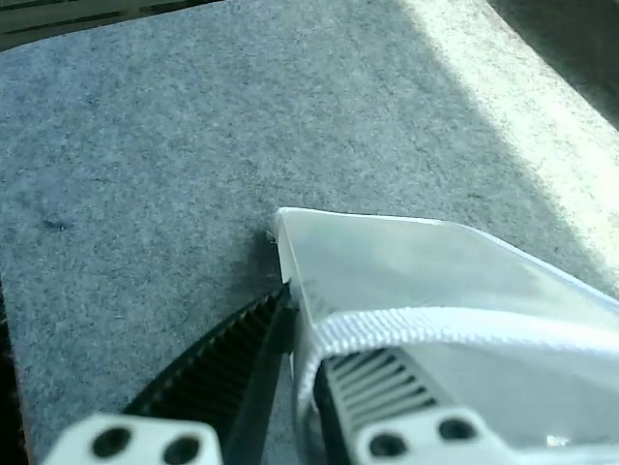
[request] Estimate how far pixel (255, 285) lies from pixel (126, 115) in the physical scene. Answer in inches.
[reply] roughly 7.0 inches
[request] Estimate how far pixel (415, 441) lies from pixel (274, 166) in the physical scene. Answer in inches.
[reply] roughly 11.2 inches
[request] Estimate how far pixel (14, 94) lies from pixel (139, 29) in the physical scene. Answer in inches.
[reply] roughly 4.6 inches
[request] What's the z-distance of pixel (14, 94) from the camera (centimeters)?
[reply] The camera is 34.8 centimeters from pixel (14, 94).
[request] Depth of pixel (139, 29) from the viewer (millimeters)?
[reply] About 393 millimeters from the camera.
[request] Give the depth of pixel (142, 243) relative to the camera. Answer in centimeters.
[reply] Somewhere near 30.0 centimeters.
